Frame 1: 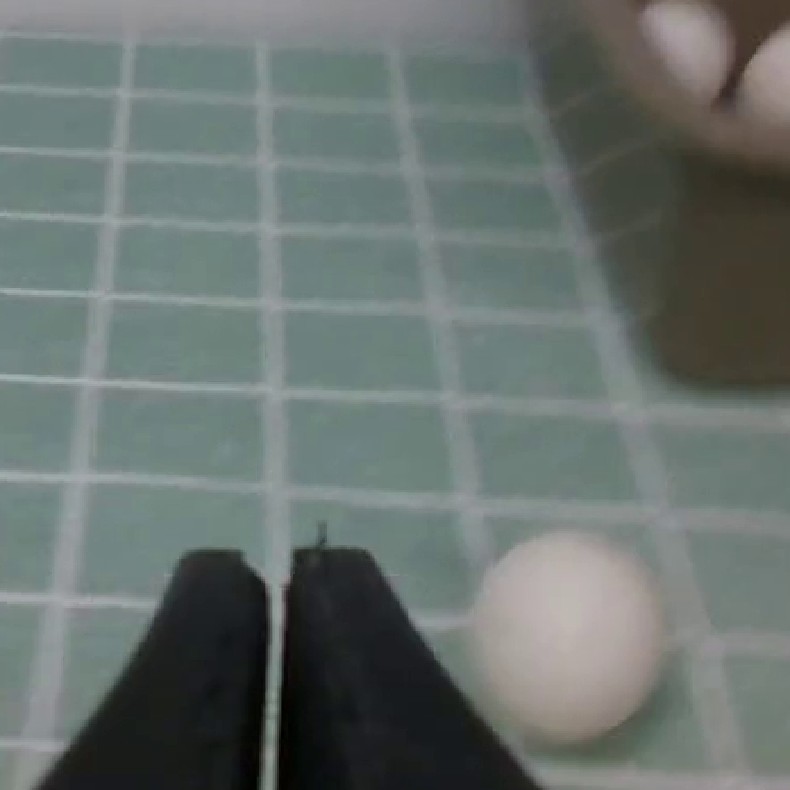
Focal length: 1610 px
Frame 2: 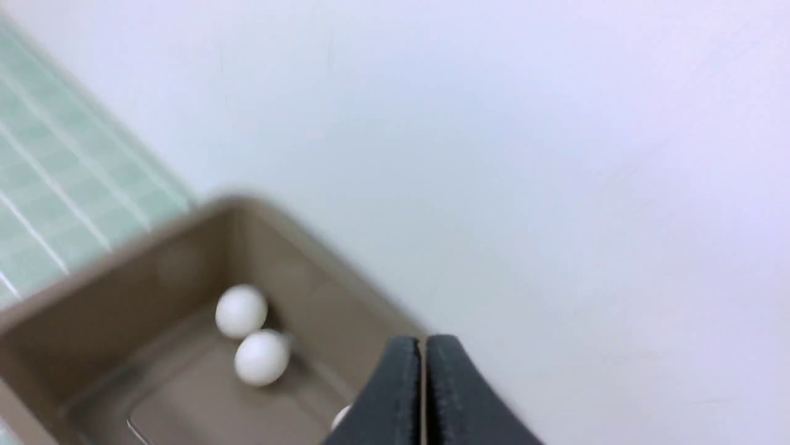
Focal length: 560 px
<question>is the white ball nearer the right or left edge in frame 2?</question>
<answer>Left</answer>
